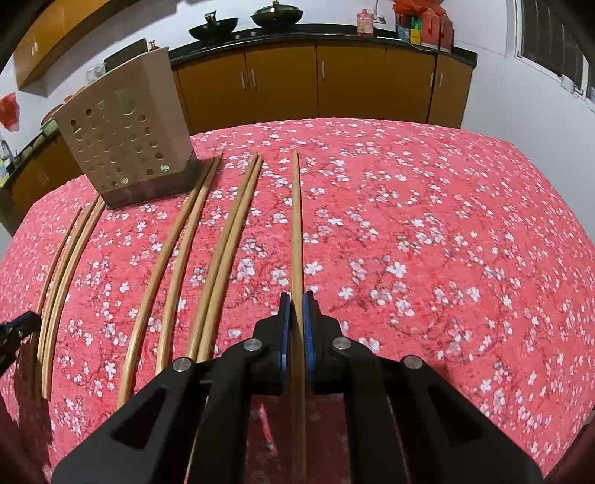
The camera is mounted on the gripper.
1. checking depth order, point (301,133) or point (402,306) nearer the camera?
point (402,306)
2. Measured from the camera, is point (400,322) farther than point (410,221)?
no
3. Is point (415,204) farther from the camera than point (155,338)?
yes
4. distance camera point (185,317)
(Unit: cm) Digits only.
12.9
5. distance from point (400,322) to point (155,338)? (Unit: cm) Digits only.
15.4
